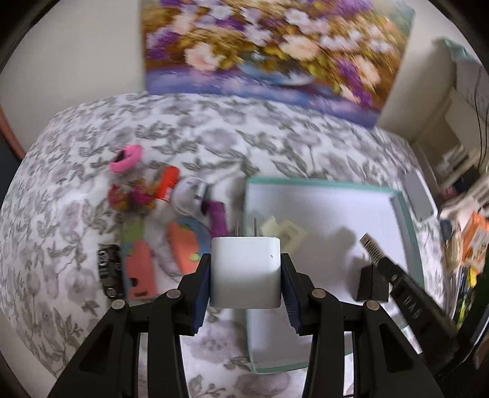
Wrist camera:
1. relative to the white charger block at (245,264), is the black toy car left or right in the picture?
left
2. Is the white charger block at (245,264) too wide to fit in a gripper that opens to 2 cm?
Yes.
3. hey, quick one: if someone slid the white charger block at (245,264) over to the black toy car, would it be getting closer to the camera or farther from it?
farther
